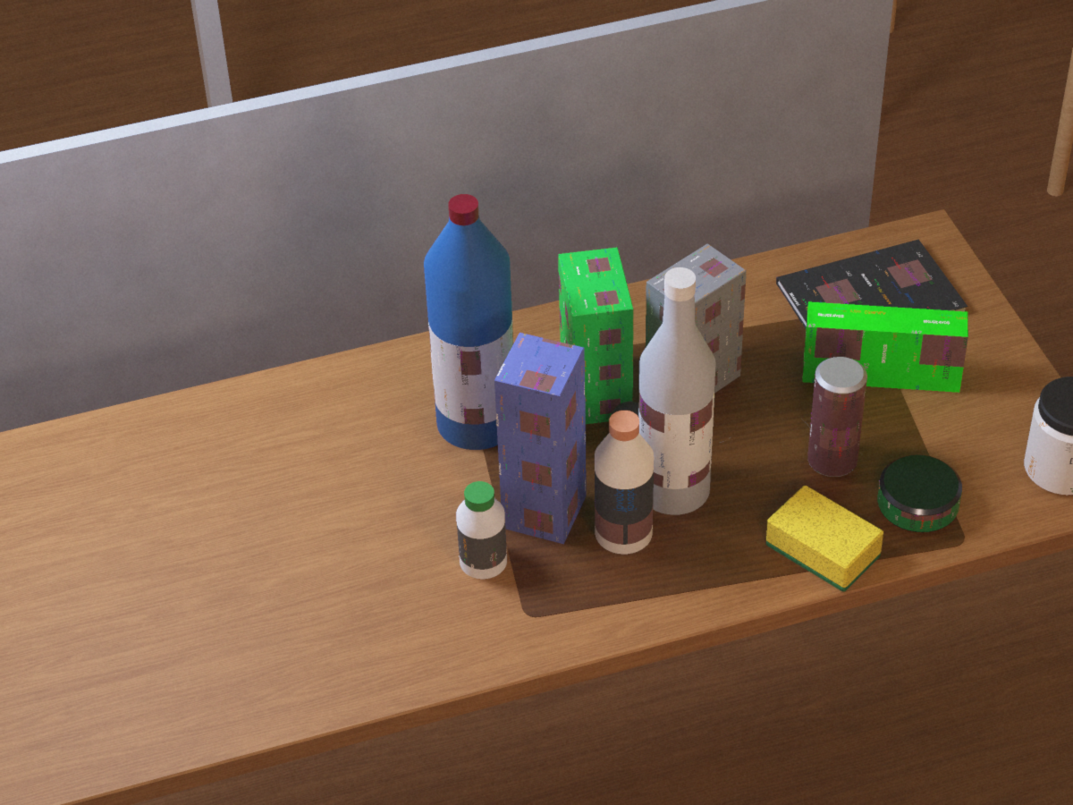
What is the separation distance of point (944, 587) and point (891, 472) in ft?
3.250

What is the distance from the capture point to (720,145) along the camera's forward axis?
2775mm

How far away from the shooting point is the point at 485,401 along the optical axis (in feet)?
7.741

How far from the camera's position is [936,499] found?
7.539 feet

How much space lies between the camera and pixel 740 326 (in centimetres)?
242.2

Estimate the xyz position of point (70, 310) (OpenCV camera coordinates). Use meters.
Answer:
(-0.551, -0.108, 2.634)

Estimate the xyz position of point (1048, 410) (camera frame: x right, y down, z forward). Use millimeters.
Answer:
(526, 8, 2289)

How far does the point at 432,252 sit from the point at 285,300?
50.9 cm

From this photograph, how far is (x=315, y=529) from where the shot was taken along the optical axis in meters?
2.338

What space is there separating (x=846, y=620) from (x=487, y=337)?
112.5 cm

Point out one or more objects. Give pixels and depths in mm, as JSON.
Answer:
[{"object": "can", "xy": [837, 416], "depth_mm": 2300}, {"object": "bottle", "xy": [678, 401], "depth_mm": 2217}]

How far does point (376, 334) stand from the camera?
2816mm

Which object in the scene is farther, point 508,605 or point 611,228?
point 611,228

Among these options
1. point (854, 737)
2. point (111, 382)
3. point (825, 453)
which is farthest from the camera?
point (854, 737)

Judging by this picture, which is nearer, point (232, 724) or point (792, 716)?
point (232, 724)

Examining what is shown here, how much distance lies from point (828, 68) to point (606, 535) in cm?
76.6

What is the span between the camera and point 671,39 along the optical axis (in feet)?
8.645

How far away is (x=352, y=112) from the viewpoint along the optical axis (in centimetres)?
256.3
